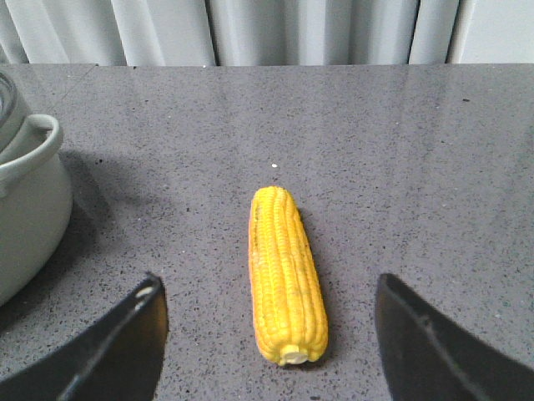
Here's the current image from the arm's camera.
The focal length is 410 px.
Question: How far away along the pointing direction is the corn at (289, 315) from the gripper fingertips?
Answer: Approximately 4.7 inches

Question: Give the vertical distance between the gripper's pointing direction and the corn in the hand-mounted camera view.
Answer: 3.8 inches down

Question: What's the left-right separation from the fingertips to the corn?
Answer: 0.5 inches to the right

